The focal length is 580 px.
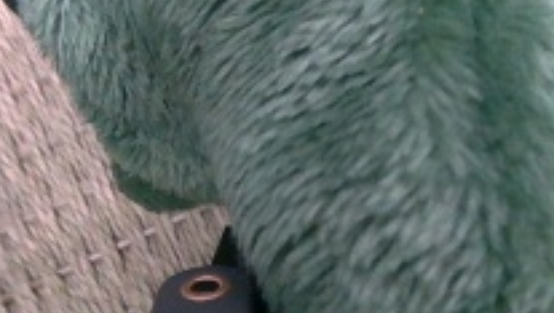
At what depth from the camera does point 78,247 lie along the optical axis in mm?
217

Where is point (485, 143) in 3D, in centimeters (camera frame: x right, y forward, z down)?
(2.2, 5.8, -0.1)

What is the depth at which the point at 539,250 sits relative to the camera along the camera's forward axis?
0.184 ft

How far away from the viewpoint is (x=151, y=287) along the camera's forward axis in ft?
0.69

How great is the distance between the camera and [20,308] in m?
0.21

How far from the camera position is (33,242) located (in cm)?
21.9

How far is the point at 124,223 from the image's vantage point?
21.7 centimetres

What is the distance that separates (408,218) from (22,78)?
0.707 ft

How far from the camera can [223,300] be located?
7.7 cm

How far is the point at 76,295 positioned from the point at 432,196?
180 millimetres

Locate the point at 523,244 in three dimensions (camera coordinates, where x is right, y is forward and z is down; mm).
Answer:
(25, 56, 9)

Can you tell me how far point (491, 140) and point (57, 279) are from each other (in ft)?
0.62

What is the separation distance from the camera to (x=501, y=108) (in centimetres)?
5.9

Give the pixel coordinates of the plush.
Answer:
[421,145]
